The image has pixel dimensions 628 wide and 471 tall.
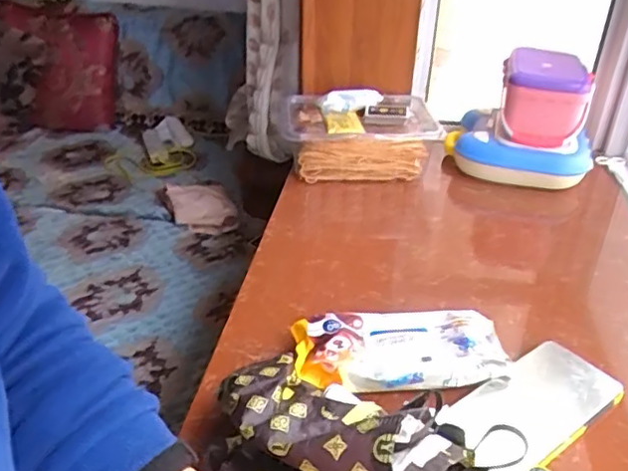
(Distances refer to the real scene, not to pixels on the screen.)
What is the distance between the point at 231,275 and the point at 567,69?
3.265 feet

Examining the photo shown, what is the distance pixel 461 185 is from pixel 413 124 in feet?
0.629

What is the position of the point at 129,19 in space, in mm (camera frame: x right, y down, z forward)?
(-734, -863, 2434)

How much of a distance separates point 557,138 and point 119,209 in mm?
1400

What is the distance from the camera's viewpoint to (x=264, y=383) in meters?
0.652

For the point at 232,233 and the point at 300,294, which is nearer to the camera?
the point at 300,294

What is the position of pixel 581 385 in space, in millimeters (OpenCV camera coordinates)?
(348, 196, 765)

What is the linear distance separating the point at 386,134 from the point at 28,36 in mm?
1830

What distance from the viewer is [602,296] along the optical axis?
0.952 metres

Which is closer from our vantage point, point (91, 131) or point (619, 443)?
point (619, 443)

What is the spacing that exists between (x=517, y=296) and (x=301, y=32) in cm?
88.9

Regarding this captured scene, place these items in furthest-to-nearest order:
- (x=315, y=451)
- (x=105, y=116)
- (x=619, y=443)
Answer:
(x=105, y=116)
(x=619, y=443)
(x=315, y=451)

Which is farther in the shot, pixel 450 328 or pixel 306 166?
pixel 306 166

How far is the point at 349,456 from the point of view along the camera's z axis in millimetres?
509

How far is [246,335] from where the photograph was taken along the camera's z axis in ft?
2.880

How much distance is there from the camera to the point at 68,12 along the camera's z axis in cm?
252.3

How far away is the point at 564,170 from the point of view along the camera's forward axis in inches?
50.55

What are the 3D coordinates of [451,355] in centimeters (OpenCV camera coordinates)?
(17.7, 15.5, 76.5)

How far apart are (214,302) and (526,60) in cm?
96.9

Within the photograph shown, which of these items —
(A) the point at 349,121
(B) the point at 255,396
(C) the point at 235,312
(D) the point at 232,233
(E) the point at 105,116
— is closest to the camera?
(B) the point at 255,396

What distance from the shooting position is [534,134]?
4.133 ft

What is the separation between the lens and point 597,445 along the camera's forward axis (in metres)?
0.705

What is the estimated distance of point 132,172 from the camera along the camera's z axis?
2.223 metres
